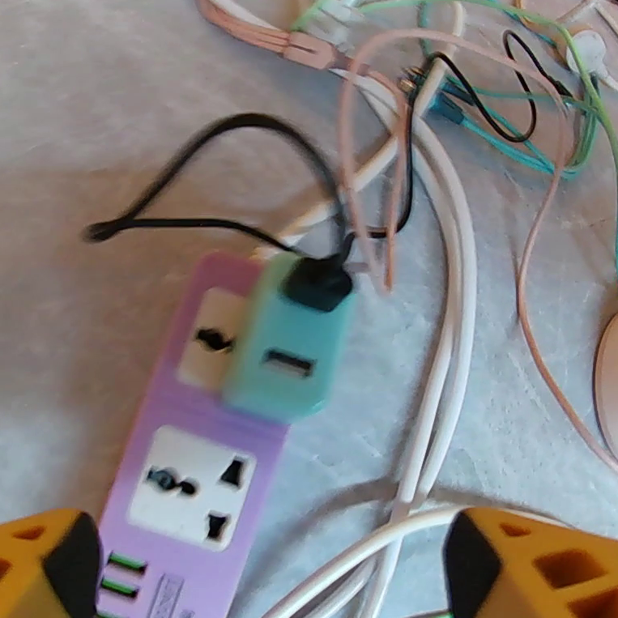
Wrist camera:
fingers -> the square teal plug at x=290, y=347: lateral, vertical, depth? In centimeters, please.
Right by 1.5cm, up by 0.2cm, forward by 4.9cm
